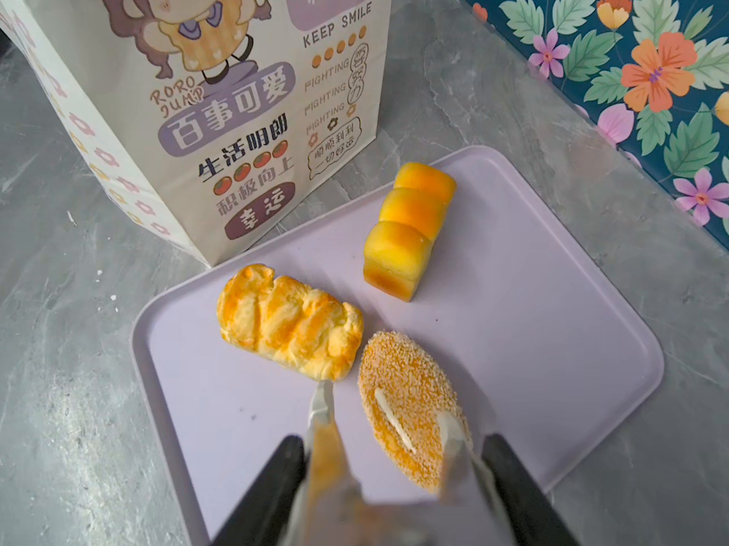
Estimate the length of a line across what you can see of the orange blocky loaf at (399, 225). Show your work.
Actual span ≈ 4.6 cm
Edges: (379, 217), (434, 240)
Span in the image = sqrt((434 - 379)^2 + (240 - 217)^2) = 60 px
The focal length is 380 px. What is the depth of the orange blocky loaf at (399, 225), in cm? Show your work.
Distance = focal length * actual span / span in the image = 380 * 4.6 / 60 = 29.1 cm
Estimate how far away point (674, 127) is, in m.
0.427
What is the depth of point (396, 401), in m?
0.261
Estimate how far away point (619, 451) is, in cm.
30.9
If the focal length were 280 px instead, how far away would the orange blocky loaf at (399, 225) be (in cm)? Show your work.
Distance = focal length * actual span / span in the image = 280 * 4.6 / 60 = 21.5 cm
